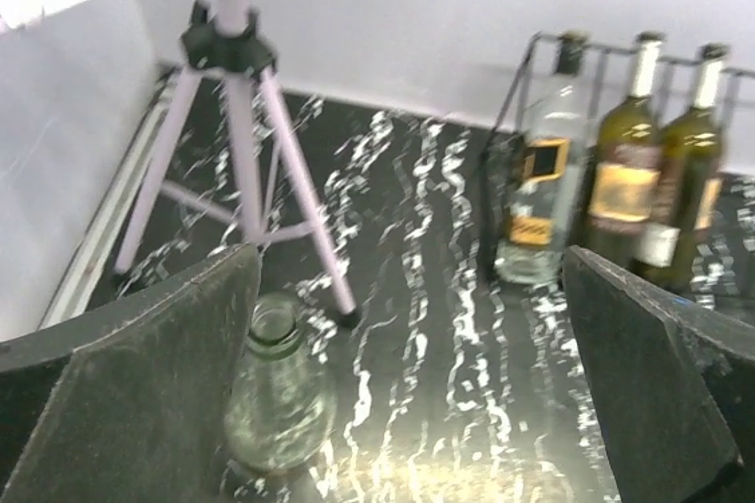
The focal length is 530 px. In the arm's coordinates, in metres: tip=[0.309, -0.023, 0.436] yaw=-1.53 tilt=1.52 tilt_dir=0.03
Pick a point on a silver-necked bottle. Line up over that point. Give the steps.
Silver-necked bottle: at (280, 416)
Going straight down, the gripper lands at: (317, 480)
Offset right in the picture ≈ -0.037 m
Offset up in the picture ≈ 0.011 m
Picture right, in the arm's axes = (cos(yaw), sin(yaw)) = (cos(-1.53), sin(-1.53)) = (0.041, -0.999)
Picture up, in the arm's axes = (-sin(yaw), cos(yaw)) = (0.999, 0.041)
Move = offset right * picture right + offset up * picture up = -0.037 * (0.041, -0.999) + 0.011 * (0.999, 0.041) = (0.009, 0.037) m
New position = tip + move = (0.309, -0.023) + (0.009, 0.037) = (0.318, 0.014) m
Length of the move = sqrt(0.009^2 + 0.037^2) = 0.038 m
Lined up before moving (within 0.02 m)? 0.038 >= 0.02, so no
